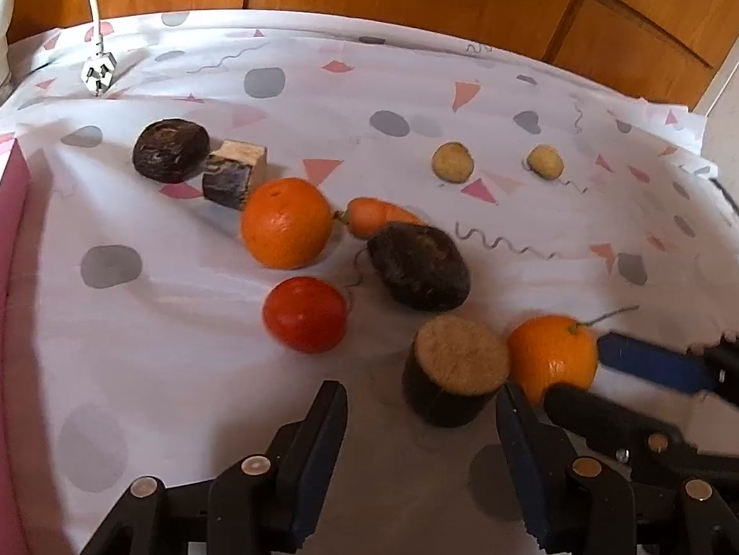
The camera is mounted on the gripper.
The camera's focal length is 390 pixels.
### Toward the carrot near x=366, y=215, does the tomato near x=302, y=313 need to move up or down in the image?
up

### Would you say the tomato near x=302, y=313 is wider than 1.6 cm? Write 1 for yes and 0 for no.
1

